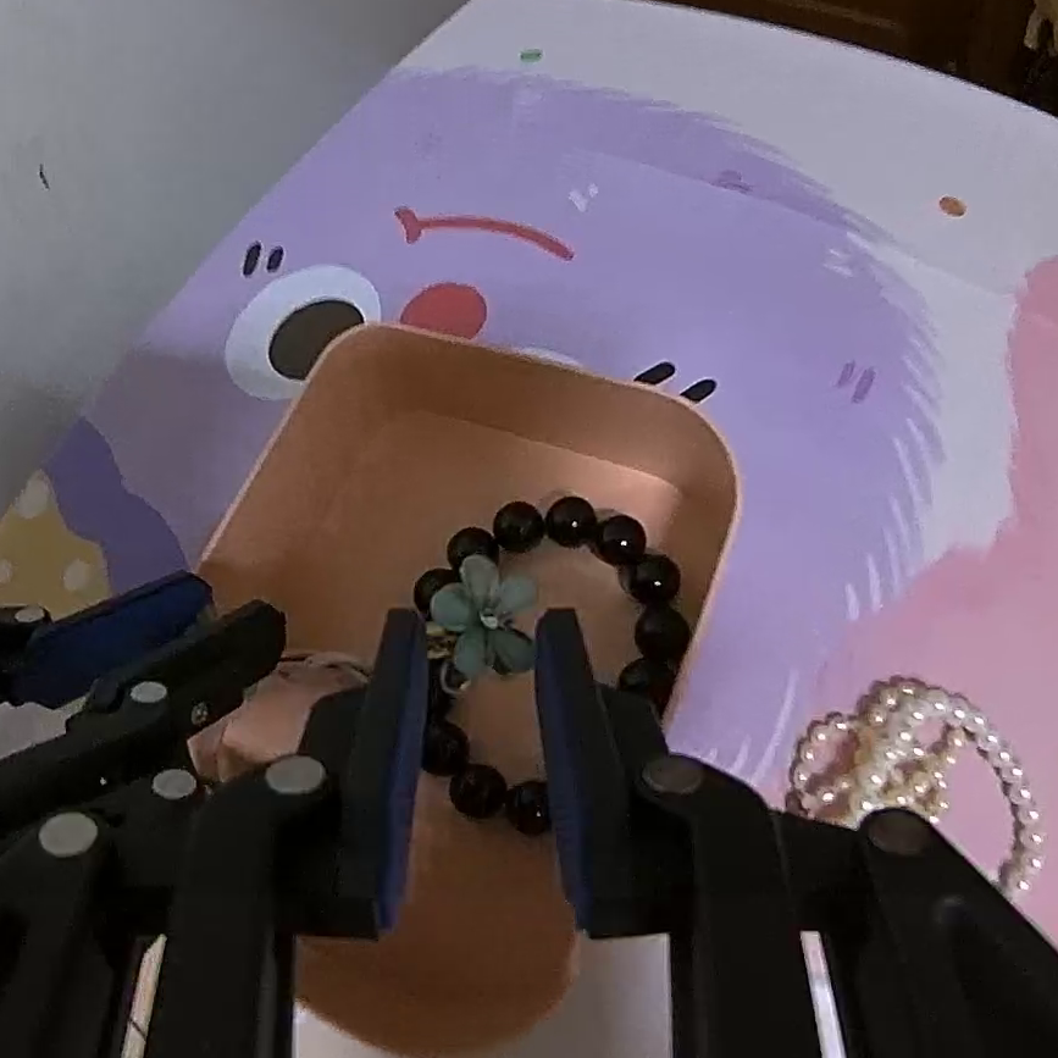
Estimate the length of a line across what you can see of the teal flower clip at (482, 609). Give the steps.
Actual span: about 2.1 cm
Endpoints: (482, 555), (482, 671)
Span in pixels = 671 - 555 = 116 px
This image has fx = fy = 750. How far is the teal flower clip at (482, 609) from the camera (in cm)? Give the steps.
Distance = focal length * actual span / span in pixels = 750 * 2.1 / 116 = 13.6 cm
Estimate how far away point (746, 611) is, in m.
0.20
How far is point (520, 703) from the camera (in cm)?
19.8
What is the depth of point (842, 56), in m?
0.33
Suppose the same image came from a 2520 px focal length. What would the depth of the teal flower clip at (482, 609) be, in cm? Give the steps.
Distance = focal length * actual span / span in pixels = 2520 * 2.1 / 116 = 45.6 cm
